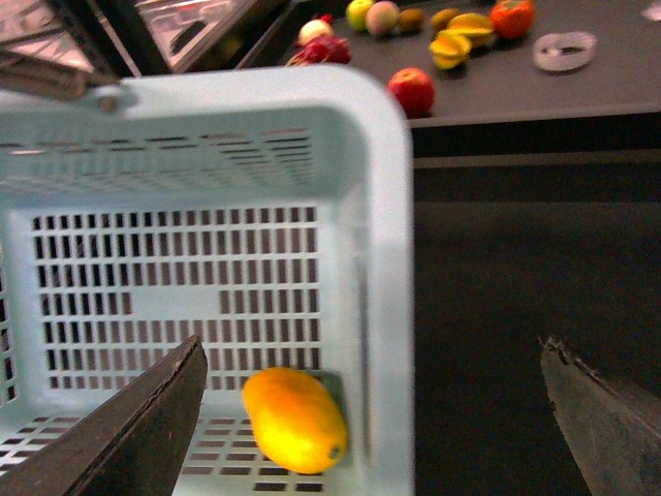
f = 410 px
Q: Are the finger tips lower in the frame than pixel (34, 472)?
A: no
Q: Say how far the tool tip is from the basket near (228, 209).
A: 300 mm
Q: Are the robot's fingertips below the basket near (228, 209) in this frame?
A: yes
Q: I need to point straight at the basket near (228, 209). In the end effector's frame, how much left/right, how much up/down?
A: 103 mm left / 84 mm down
